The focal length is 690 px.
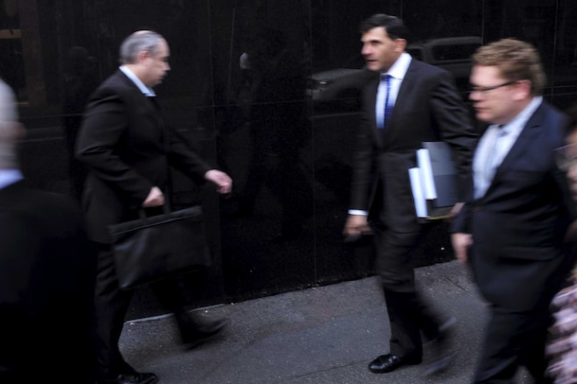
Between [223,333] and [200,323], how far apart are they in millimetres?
239

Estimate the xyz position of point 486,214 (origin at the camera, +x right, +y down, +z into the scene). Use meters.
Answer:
(0.80, 0.09, 2.79)

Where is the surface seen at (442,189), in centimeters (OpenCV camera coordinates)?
(80, -1, 356)

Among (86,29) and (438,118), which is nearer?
(438,118)

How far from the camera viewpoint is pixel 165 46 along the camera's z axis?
380 cm

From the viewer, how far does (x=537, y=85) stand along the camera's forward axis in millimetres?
2796

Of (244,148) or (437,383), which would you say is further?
(244,148)

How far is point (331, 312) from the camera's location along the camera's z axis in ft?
16.3

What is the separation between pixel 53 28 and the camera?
427 cm

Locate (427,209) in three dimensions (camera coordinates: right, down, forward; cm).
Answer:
(72, 9, 359)

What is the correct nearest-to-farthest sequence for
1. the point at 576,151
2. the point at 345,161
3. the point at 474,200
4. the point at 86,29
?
the point at 576,151
the point at 474,200
the point at 86,29
the point at 345,161

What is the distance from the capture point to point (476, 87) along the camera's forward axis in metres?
2.89

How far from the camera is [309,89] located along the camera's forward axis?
16.4 feet

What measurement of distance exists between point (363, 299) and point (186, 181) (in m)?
1.60

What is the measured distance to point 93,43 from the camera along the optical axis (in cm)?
435

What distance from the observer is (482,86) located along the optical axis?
2.82m

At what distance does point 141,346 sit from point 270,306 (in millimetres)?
1026

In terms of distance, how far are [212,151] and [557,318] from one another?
330 centimetres

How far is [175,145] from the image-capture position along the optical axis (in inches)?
165

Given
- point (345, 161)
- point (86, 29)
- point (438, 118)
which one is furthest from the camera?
point (345, 161)

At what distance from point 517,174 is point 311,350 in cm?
217

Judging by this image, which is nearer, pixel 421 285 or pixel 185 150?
pixel 185 150

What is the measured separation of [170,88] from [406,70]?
171cm
